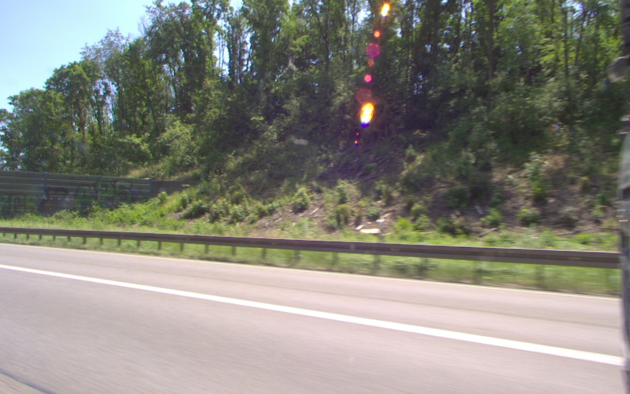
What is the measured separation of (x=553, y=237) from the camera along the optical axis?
50.9 feet

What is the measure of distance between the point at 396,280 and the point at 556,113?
26.8m

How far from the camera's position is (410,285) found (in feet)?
28.6

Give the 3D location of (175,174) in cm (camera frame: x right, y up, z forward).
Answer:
(-1475, 225, 4497)

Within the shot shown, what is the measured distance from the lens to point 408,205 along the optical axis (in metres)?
23.0

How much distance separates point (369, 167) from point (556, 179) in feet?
41.4

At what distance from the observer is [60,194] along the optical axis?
1410 inches

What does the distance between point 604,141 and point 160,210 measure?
102 feet

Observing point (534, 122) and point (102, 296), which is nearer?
point (102, 296)

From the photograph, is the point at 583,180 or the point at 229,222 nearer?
the point at 583,180

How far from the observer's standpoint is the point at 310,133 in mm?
46619

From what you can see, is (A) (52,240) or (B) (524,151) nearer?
(A) (52,240)

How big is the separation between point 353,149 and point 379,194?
11379mm

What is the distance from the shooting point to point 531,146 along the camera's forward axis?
26.7 meters

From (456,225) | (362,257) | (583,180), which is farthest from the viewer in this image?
(583,180)

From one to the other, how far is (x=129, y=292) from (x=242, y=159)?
33810 mm

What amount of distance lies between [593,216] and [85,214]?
35.8 m

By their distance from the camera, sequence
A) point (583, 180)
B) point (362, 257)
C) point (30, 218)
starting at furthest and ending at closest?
point (30, 218), point (583, 180), point (362, 257)

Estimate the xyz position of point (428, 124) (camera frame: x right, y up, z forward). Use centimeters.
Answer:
(1110, 674, 3977)

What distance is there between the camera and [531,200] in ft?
66.5

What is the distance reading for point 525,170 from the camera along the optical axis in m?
24.2

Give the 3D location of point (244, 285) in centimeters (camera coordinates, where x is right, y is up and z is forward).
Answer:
(-148, -178, 876)

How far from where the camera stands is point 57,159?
8297 centimetres
